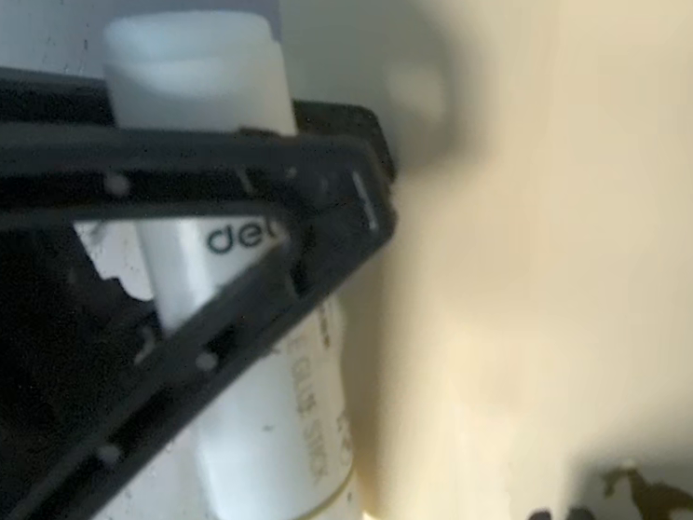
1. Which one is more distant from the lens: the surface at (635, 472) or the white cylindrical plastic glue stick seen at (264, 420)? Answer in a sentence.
The white cylindrical plastic glue stick seen at (264, 420) is deeper.
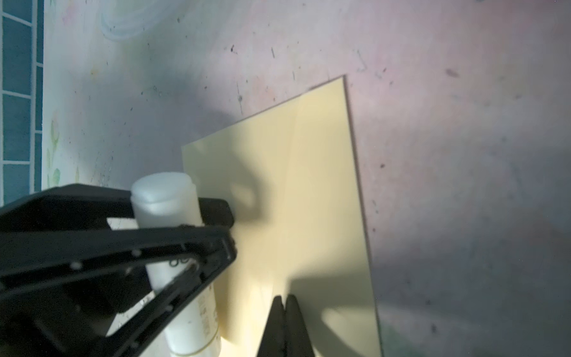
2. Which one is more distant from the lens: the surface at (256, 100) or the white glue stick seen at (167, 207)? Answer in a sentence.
The surface at (256, 100) is deeper.
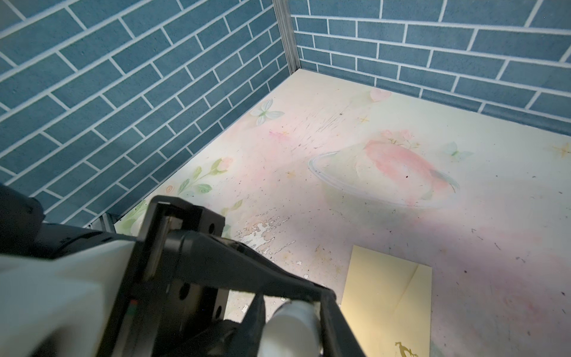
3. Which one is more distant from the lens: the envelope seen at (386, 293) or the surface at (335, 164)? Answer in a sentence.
The surface at (335, 164) is deeper.
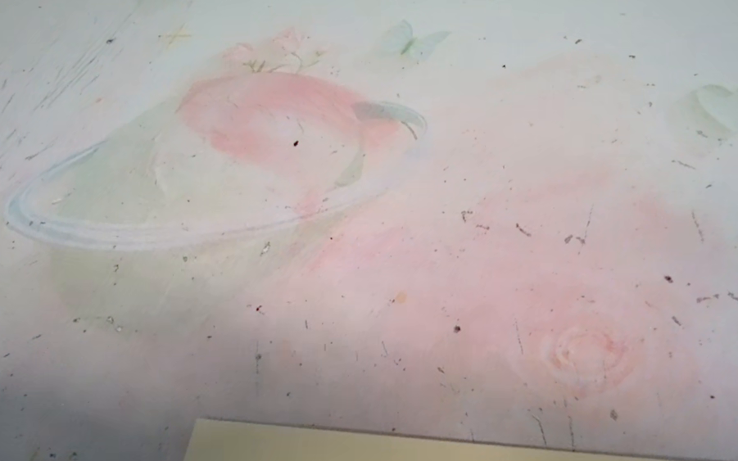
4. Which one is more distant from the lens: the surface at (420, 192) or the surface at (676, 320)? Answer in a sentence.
The surface at (420, 192) is deeper.
